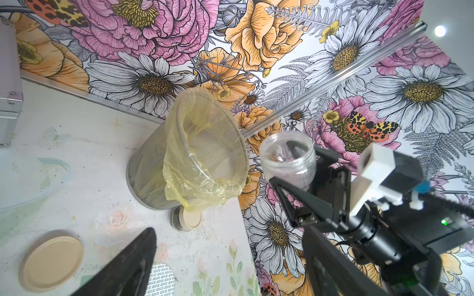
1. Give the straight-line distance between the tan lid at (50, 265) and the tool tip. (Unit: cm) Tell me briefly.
Approximately 41.4 cm.
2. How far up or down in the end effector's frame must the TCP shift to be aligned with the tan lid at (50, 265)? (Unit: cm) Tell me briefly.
Go 23.0 cm down.
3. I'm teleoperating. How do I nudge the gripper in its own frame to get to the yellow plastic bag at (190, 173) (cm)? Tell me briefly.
Shift 8.0 cm left, 10.4 cm down and 19.9 cm forward.
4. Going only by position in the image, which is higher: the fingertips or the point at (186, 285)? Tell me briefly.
In the image, the fingertips appear higher than the point at (186, 285).
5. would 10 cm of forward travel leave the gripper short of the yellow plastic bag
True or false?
True
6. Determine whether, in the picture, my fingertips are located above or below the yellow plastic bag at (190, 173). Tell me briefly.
The fingertips appear below the yellow plastic bag at (190, 173) in the picture.
